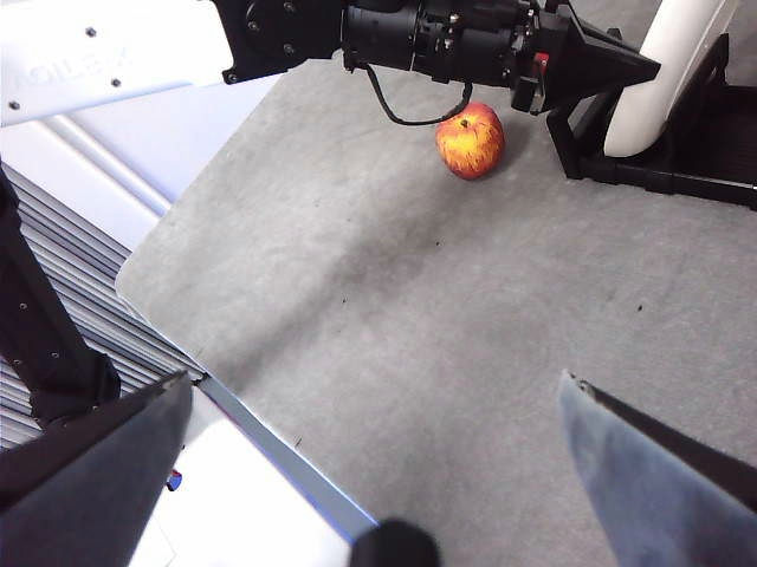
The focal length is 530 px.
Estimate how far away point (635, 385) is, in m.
0.389
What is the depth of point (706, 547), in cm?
8.5
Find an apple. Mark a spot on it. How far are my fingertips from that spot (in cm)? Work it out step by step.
Where the fingertips would meet: pixel (387, 384), depth ~ 13.4 cm
Apple: pixel (468, 138), depth ~ 53.8 cm
Forward = object depth - fingertip depth = 53.8 - 13.4 = 40.4 cm
Right of the fingertips ~ 8.2 cm
Down from the fingertips ~ -17.1 cm
Distance = sqrt(forward**2 + right**2 + down**2) = sqrt(40.4**2 + 8.2**2 + (-17.1)**2) = 44.6 cm
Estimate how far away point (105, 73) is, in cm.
30.5
